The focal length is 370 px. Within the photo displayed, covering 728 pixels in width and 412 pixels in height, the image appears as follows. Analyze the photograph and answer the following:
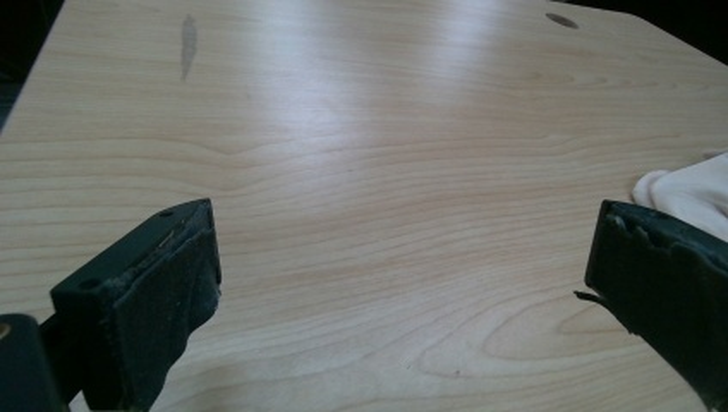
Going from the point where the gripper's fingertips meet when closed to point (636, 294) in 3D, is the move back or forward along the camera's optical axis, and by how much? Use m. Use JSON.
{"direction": "back", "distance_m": 0.038}

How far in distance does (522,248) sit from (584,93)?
0.240 meters

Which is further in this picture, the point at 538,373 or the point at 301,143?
the point at 301,143

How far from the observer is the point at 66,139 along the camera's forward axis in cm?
16.3

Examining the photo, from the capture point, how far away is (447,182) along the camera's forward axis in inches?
8.07

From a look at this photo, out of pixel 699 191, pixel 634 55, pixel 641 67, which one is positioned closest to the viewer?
pixel 699 191

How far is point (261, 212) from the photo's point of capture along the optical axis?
0.161 m

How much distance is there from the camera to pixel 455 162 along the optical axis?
22.1 cm

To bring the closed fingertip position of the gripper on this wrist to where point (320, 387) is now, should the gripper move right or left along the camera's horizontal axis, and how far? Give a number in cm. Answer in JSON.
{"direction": "left", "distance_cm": 2.4}

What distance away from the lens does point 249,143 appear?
0.190 metres

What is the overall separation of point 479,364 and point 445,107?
0.181 meters

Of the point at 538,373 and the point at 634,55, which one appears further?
the point at 634,55

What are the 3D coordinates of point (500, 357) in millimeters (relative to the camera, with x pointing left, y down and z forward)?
(-52, 57, 140)

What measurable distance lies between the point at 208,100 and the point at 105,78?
0.054 metres

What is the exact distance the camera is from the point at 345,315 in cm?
13.8

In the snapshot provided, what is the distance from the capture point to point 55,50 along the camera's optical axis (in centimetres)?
20.4

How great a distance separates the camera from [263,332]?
4.98 inches

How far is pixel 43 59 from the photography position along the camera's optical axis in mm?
196

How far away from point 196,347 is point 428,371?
0.255 ft

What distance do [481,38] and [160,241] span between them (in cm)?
39.8

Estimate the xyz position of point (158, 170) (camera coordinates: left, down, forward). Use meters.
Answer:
(0.091, -0.016, 0.163)

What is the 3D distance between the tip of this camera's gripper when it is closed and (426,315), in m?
0.050

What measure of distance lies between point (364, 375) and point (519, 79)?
0.301 meters

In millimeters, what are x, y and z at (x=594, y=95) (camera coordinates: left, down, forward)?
(-217, -105, 348)

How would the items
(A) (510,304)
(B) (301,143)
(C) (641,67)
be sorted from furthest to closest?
(C) (641,67), (B) (301,143), (A) (510,304)

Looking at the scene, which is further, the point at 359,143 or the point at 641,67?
the point at 641,67

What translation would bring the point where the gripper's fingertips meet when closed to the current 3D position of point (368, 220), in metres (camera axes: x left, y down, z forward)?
(0.008, -0.001, 0.059)
